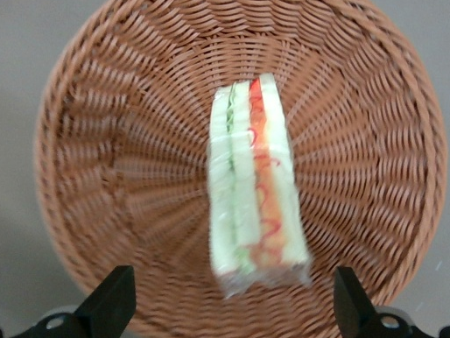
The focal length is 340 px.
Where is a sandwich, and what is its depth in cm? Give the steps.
Pixel: (250, 184)
Opposite edges: (208, 194), (294, 178)
Size in the image = √((294 − 208)² + (194 − 178)²) = 87 px
Actual size ≈ 4.9 cm
Distance = focal length × actual size ÷ size in the image = 340 × 4.9 ÷ 87 = 19.1 cm
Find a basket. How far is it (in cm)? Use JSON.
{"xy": [112, 123], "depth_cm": 27.5}
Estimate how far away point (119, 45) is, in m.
0.241
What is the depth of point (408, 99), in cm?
23.2
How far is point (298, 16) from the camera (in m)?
0.241
